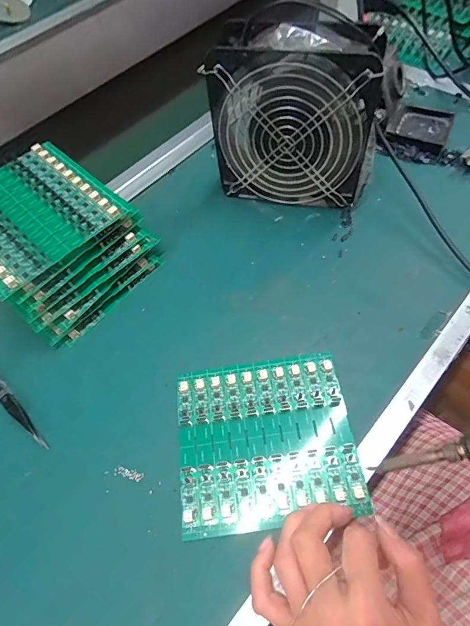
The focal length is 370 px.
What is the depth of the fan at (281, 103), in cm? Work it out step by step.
Endpoints: (292, 0), (292, 205)
True size: about 20.7 cm
Apparent size = 205 - 0 = 205 px
Depth = focal length * true size / apparent size = 370 * 20.7 / 205 = 37.4 cm
